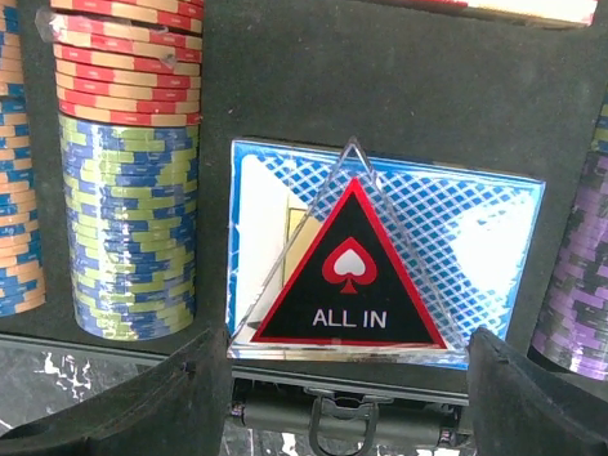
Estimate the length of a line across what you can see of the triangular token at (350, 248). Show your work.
Physical size: about 4.3 cm
Edge pixels: (348, 343), (352, 179)
Size in the image = sqrt((352 - 348)^2 + (343 - 179)^2) = 164 px
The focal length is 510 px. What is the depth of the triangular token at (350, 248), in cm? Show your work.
Depth = focal length * physical size / size in the image = 510 * 4.3 / 164 = 13.4 cm
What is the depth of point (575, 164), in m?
0.15
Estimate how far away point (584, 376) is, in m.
0.18
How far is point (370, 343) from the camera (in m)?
0.13
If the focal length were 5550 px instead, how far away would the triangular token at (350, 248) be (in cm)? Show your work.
Depth = focal length * physical size / size in the image = 5550 * 4.3 / 164 = 145.5 cm
